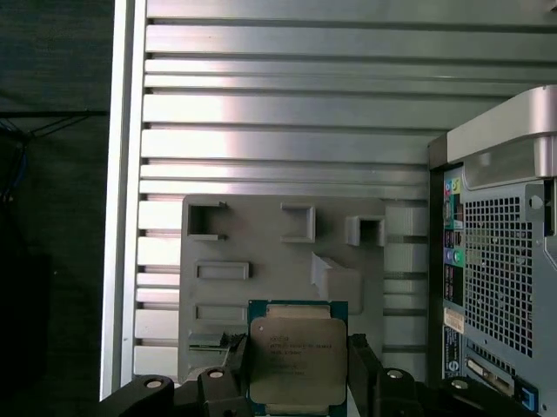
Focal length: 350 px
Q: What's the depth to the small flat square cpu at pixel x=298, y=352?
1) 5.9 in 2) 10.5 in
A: 1
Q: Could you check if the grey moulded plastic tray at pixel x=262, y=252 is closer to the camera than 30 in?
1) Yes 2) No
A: 1
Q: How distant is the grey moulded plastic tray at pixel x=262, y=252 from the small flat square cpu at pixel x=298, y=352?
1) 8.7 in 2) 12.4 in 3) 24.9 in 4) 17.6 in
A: 1
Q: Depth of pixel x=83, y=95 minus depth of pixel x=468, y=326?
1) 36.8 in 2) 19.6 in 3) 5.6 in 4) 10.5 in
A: 1
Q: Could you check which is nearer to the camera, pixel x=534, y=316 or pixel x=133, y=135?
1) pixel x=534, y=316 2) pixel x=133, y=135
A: 1
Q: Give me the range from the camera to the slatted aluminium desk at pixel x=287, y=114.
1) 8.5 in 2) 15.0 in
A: 2
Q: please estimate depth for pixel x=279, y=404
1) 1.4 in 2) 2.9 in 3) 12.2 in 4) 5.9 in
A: 4
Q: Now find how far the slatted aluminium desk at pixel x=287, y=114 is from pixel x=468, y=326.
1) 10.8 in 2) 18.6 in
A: 1
